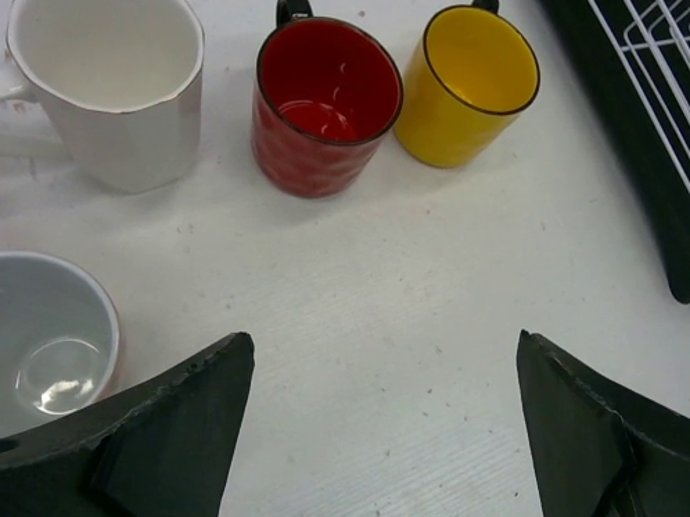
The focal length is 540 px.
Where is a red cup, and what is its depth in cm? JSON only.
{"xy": [327, 99], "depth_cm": 38.5}
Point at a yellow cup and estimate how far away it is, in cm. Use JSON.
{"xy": [473, 71], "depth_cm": 41.6}
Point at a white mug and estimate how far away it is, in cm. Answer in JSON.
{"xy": [103, 42], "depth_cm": 27.5}
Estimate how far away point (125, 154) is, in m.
0.281
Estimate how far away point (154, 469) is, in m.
0.089
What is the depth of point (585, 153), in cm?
48.6
